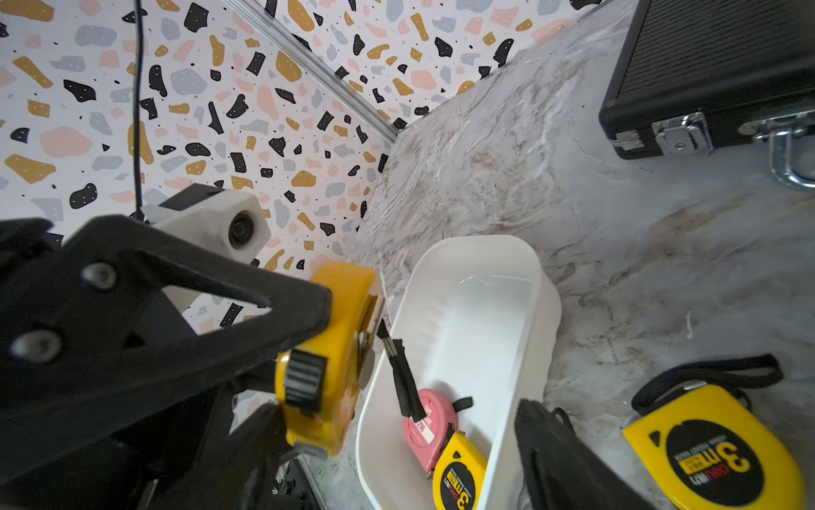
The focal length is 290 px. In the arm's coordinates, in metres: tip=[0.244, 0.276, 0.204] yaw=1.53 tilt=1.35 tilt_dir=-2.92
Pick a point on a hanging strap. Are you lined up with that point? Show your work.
Hanging strap: at (403, 384)
Where the gripper would land if it went straight down: (625, 483)
Offset right in the image ≈ -0.036 m
Offset up in the image ≈ 0.029 m
Image right, in the arm's axes = (cos(yaw), sin(yaw)) = (cos(1.53), sin(1.53)) = (0.041, 0.999)
Image up, in the arm's axes = (-sin(yaw), cos(yaw)) = (-0.999, 0.041)
Move = offset right × image right + offset up × image up = -0.036 × (0.041, 0.999) + 0.029 × (-0.999, 0.041) = (-0.030, -0.035) m
New position = tip + move = (0.244, 0.276) + (-0.030, -0.035) = (0.214, 0.241) m
Distance to move = √((-0.030)² + (-0.035)²) = 0.046 m
Lined up (within 0.02 m)? 0.046 ≥ 0.02, so no
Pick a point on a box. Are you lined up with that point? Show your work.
Box: at (549, 309)
Where the gripper would land if it went straight down: (625, 483)
Offset right in the image ≈ 0.009 m (measured parallel to the ground, though from here the point appears left of the landing spot)
Offset up in the image ≈ 0.099 m
Image right, in the arm's axes = (cos(yaw), sin(yaw)) = (cos(1.53), sin(1.53)) = (0.041, 0.999)
Image up, in the arm's axes = (-sin(yaw), cos(yaw)) = (-0.999, 0.041)
Move = offset right × image right + offset up × image up = 0.009 × (0.041, 0.999) + 0.099 × (-0.999, 0.041) = (-0.099, 0.013) m
New position = tip + move = (0.244, 0.276) + (-0.099, 0.013) = (0.145, 0.289) m
Distance to move = √((-0.099)² + 0.013²) = 0.100 m
Lined up (within 0.02 m)? 0.100 ≥ 0.02, so no
